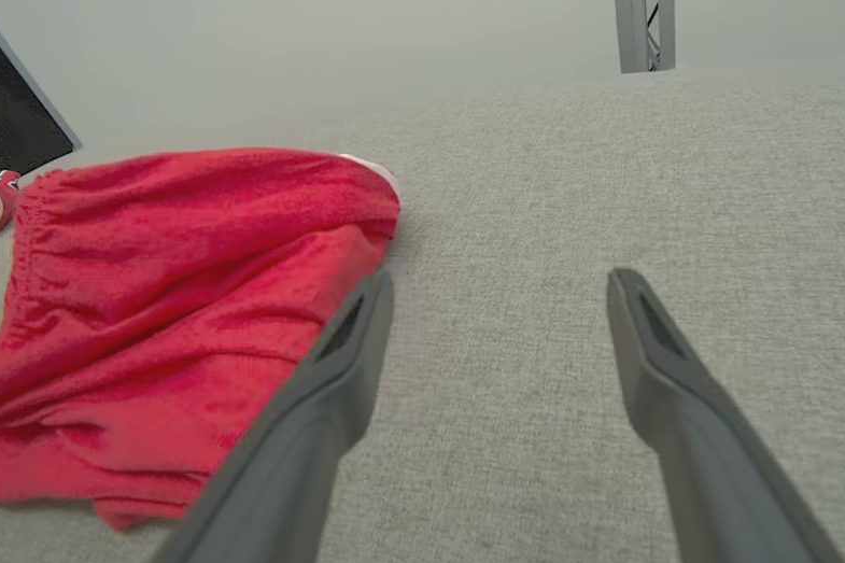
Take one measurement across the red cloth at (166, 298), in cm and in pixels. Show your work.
Physical span ≈ 12.6 cm
Edges: (69, 497), (240, 149)
Span in the image = √((240 − 69)² + (497 − 149)²) = 388 px
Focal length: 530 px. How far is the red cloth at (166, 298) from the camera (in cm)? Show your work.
Depth = focal length × physical span / span in the image = 530 × 12.6 / 388 = 17.2 cm
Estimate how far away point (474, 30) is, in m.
0.665
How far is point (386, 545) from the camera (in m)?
0.148
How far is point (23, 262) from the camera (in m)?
0.172
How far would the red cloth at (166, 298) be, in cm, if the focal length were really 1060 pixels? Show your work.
Depth = focal length × physical span / span in the image = 1060 × 12.6 / 388 = 34.4 cm
